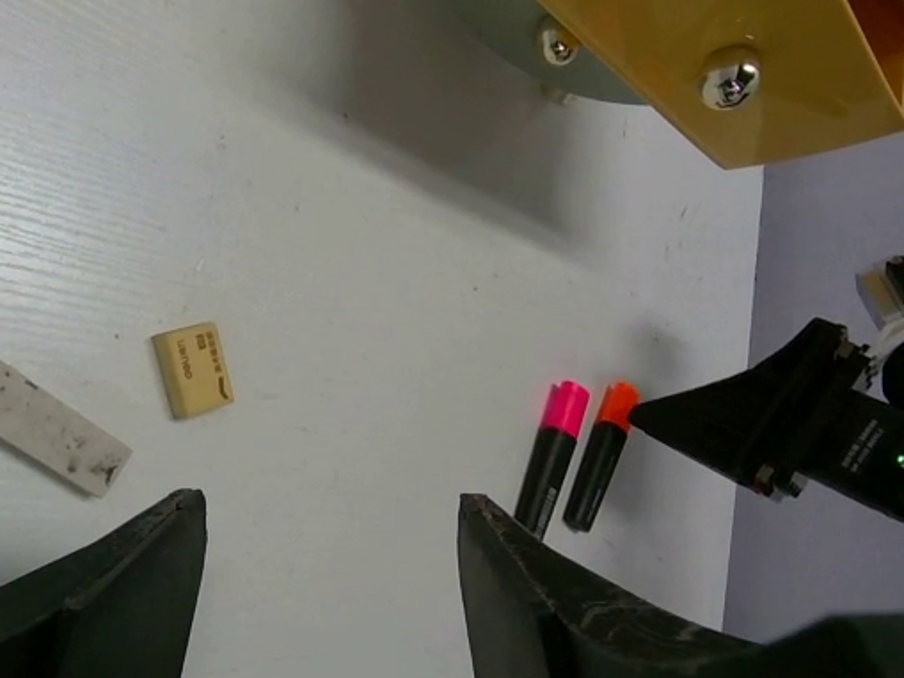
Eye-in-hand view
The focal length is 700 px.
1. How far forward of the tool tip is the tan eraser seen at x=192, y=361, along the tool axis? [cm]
Around 10.3 cm.
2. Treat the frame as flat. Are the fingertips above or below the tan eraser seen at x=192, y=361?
Below.
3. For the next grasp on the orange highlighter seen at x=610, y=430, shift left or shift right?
Right.
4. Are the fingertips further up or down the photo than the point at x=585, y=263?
Down.
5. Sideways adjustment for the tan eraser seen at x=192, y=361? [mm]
Left by 56 mm.
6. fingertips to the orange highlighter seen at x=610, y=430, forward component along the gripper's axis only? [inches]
Around 8.5 in.
